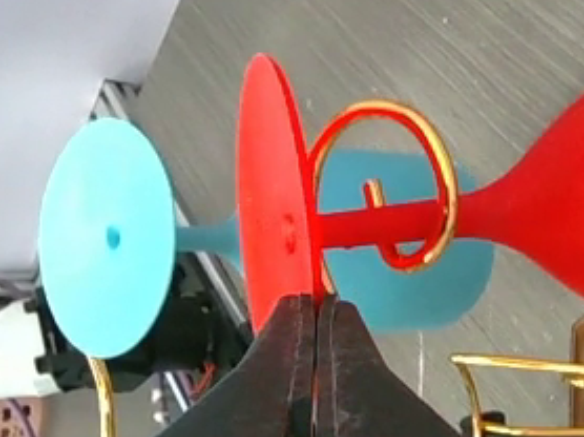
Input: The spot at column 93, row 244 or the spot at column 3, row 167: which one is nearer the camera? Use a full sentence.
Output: Comparing the spot at column 93, row 244 and the spot at column 3, row 167, the smaller distance from the camera belongs to the spot at column 93, row 244.
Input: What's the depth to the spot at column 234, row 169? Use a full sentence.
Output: From where the picture was taken, the spot at column 234, row 169 is about 701 millimetres away.
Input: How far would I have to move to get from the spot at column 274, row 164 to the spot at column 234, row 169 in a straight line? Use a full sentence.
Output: As the crow flies, the spot at column 274, row 164 to the spot at column 234, row 169 is 530 millimetres.
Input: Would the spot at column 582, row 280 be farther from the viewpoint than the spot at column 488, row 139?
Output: no
